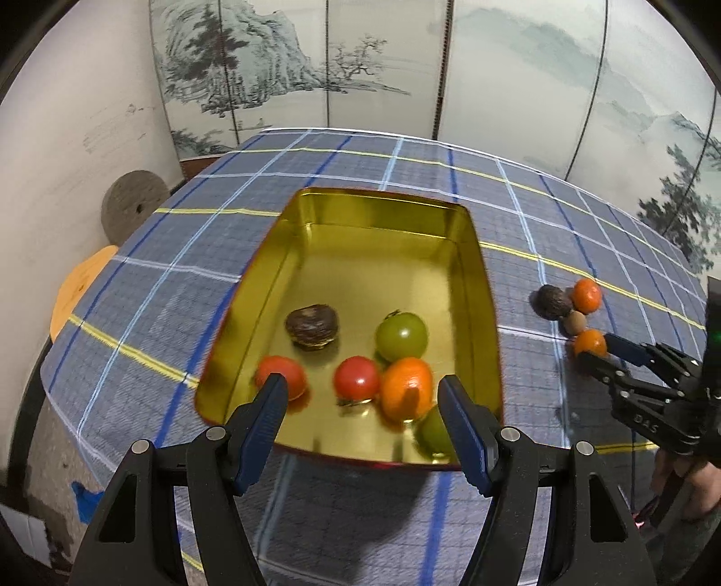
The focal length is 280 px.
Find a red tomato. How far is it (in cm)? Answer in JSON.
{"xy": [356, 379], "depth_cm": 16.6}
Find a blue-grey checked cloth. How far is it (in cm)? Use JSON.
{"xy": [141, 379], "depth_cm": 17.9}
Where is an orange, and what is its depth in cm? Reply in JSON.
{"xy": [406, 385], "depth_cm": 15.4}
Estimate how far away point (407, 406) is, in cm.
15.3
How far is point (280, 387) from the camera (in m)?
0.101
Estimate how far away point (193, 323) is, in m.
0.217
